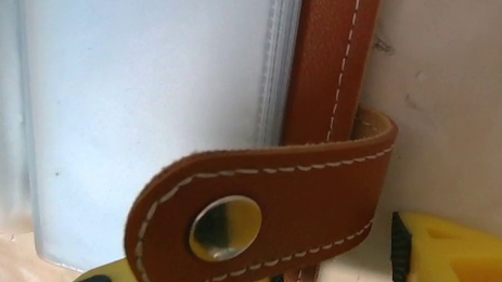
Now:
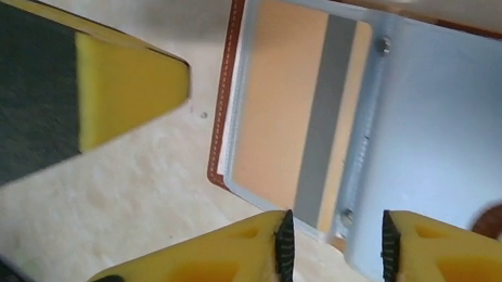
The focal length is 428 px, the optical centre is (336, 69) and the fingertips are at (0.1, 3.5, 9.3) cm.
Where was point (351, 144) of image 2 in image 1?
[3, 55]
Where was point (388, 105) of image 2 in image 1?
out of view
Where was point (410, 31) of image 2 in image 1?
out of view
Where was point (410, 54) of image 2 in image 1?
out of view
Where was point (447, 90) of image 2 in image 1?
out of view
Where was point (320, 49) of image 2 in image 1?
out of view
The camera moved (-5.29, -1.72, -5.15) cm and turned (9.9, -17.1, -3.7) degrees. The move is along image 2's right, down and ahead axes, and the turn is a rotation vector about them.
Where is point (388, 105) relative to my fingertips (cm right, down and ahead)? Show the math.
In image 1: out of view, so can't triangulate
Depth by eye ~ 15.2 cm
Right of the camera = (x - centre x) * depth / focal length = (388 - 336) * 15.2 / 428 = 1.8 cm
Down from the camera = (y - centre y) * depth / focal length = (105 - 69) * 15.2 / 428 = 1.3 cm
Offset = (right, down, depth) - fingertips = (1.8, 1.3, 15.2) - (0.1, 3.5, 9.3) = (1.7, -2.2, 5.9) cm
Would the fingertips close on that exact spot? no
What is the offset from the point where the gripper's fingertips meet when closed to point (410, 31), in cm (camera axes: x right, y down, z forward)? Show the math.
In image 1: out of view, so can't triangulate
Depth by eye ~ 14.7 cm
Right of the camera = (x - centre x) * depth / focal length = (410 - 336) * 14.7 / 428 = 2.5 cm
Down from the camera = (y - centre y) * depth / focal length = (31 - 69) * 14.7 / 428 = -1.3 cm
Offset = (right, down, depth) - fingertips = (2.5, -1.3, 14.7) - (0.1, 3.5, 9.3) = (2.4, -4.8, 5.4) cm
Would the fingertips close on that exact spot? no
